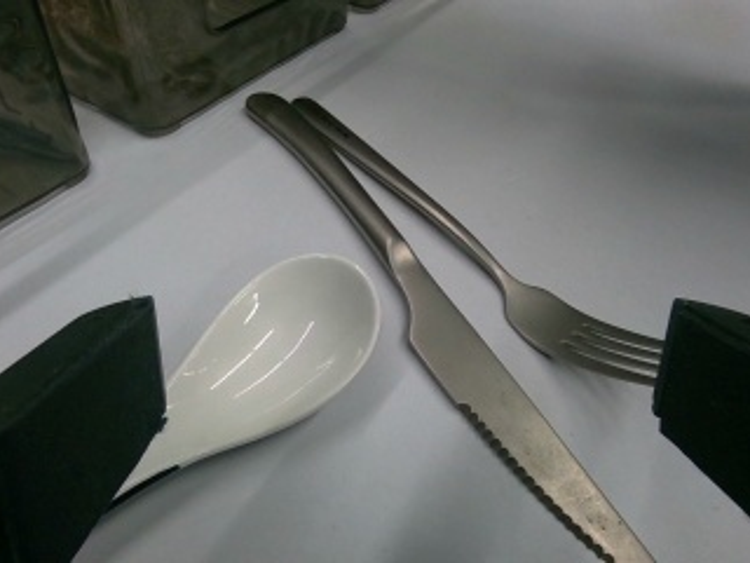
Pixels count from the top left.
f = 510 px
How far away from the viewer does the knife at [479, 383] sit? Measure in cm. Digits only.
14.8
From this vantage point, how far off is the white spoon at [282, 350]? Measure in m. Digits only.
0.139
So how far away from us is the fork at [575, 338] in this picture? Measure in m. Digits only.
0.161
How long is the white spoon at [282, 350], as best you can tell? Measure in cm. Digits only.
7.6
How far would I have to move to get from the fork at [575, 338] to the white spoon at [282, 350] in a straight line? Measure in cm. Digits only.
9.2
